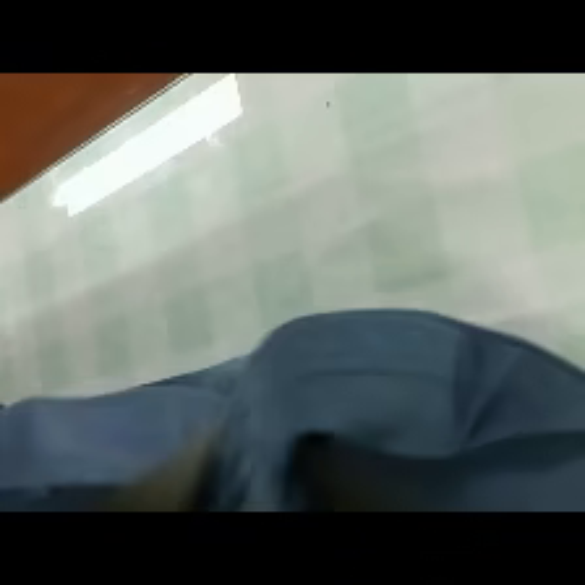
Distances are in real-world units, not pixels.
Straight-line distance, pixel x=327, y=252 to pixel x=168, y=184: 0.142 m.
Along the camera's viewing axis, pixel x=327, y=252 is 0.341 m out.
Of pixel x=390, y=205 and pixel x=168, y=184, nearest the camera position is pixel x=390, y=205.
In this image, the depth of pixel x=515, y=335 is roughly 0.277 m.
The camera's distance to pixel x=494, y=165 comes out to 0.286 m.
